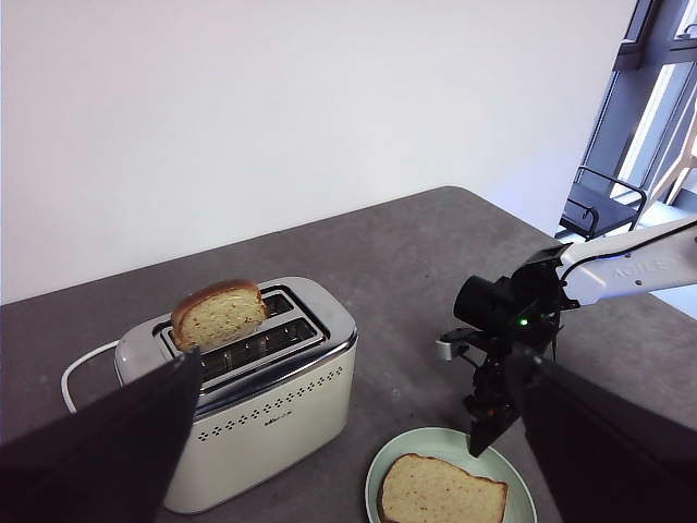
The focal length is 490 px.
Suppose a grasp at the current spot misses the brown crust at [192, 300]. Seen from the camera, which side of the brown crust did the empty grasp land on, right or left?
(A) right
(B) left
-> (A) right
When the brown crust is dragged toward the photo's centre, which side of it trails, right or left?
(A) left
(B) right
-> (A) left
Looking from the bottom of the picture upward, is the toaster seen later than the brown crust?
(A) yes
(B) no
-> (B) no
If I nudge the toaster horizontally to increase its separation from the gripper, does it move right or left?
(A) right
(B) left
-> (B) left
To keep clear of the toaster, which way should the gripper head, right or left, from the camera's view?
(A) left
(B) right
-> (B) right
